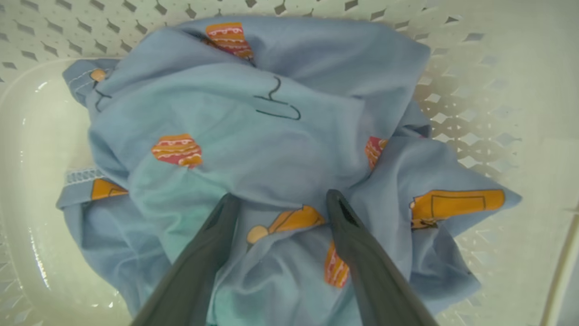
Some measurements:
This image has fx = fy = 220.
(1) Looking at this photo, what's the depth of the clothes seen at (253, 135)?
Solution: about 3.3 inches
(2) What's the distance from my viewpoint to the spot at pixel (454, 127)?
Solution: about 4.3 inches
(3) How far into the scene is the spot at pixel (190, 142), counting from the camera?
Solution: about 3.3 inches
